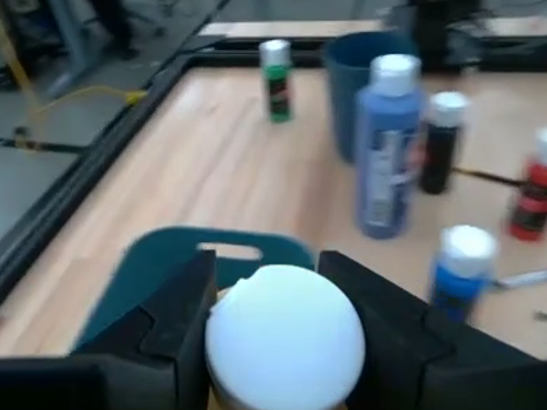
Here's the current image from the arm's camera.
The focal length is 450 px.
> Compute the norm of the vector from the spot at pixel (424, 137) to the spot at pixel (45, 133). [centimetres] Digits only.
227.2
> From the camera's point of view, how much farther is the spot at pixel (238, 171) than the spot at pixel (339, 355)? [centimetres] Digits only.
44.5
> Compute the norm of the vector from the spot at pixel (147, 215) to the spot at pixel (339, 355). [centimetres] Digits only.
42.8
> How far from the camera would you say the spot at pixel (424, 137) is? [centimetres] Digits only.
43.6
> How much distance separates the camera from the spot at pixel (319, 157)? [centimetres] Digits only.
52.4
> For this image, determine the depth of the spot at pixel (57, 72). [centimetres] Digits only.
277.6
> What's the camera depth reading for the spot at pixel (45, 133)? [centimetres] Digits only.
224.1
